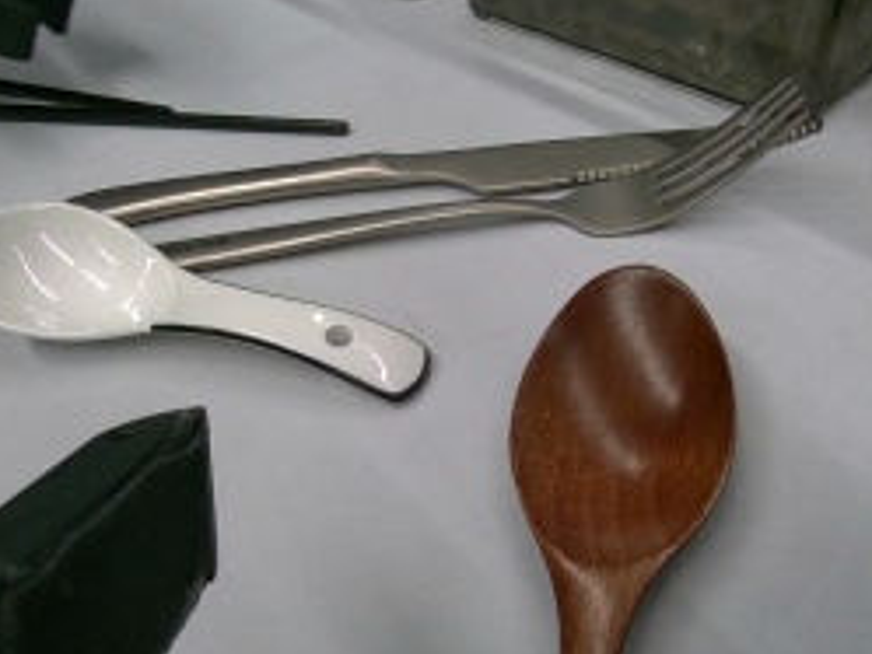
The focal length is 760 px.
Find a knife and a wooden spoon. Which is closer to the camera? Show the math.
Knife: pixel (527, 166), depth: about 21.5 cm
Wooden spoon: pixel (625, 414), depth: about 14.4 cm
Comparison: 14.4 < 21.5
Closer: wooden spoon
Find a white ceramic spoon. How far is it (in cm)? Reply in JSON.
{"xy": [61, 278], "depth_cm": 19.9}
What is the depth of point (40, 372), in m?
0.197
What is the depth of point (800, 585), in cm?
12.8
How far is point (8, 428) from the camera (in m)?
0.185
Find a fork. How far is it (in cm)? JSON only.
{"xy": [632, 201], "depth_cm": 19.7}
